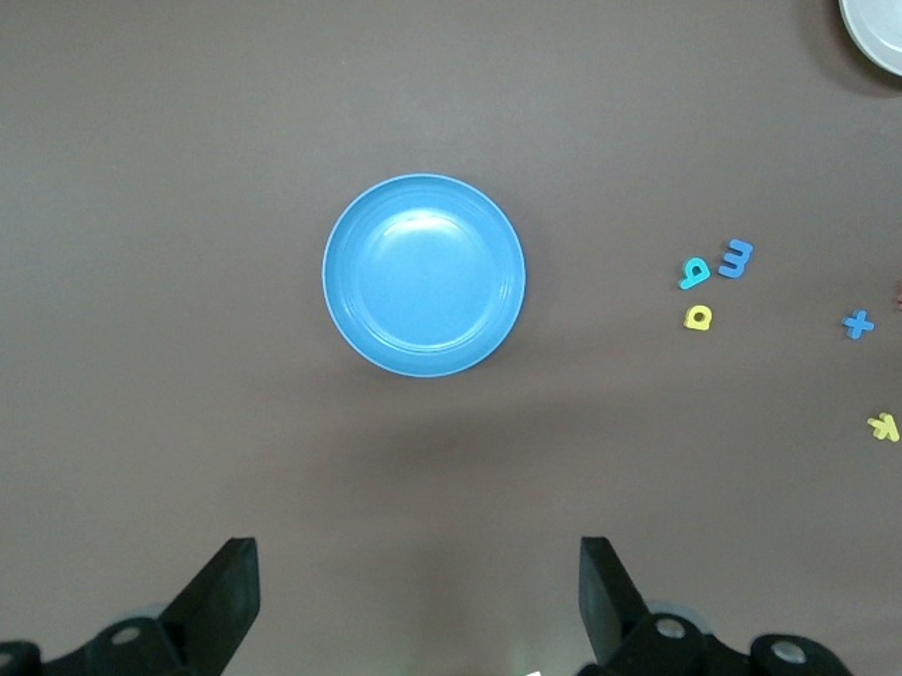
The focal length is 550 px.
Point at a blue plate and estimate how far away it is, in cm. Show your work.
Position in the image: (424, 271)
Opposite edges: (323, 276), (524, 276)
Size in the image = 524 − 323 = 201 px
Real size ≈ 19.5 cm
Distance from the camera = focal length × real size / size in the image = 550 × 19.5 / 201 = 53.4 cm
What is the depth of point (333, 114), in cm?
52.1
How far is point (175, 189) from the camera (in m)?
0.535
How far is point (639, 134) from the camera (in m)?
0.524
